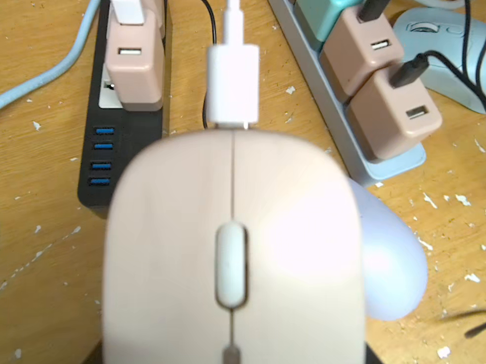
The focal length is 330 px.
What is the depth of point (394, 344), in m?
0.205
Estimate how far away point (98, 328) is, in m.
0.200
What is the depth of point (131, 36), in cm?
18.0
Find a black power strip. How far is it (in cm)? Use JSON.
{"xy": [122, 132], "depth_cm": 20.7}
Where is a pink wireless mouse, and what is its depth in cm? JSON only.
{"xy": [235, 320], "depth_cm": 6.6}
